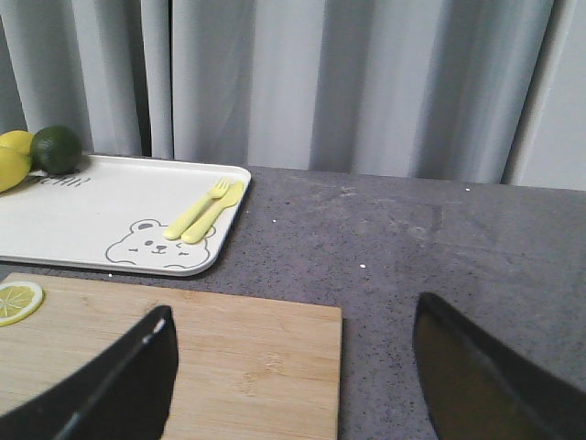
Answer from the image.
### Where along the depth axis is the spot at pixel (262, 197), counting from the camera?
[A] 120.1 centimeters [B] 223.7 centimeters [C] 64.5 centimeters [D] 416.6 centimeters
C

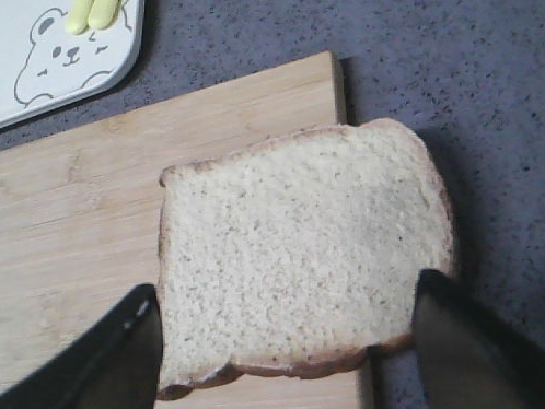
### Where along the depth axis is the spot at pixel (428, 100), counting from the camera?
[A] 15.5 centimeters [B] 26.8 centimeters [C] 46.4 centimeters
B

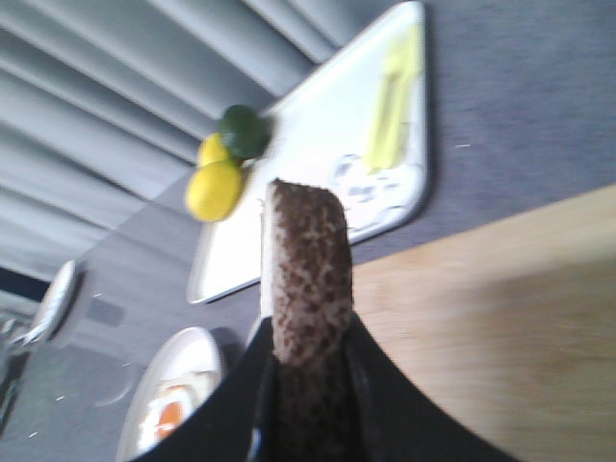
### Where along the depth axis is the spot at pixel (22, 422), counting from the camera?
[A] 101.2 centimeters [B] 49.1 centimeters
A

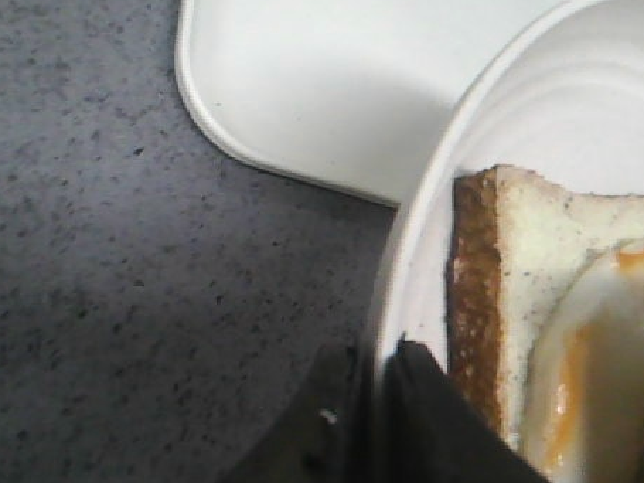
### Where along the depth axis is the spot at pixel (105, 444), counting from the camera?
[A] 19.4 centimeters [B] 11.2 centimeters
A

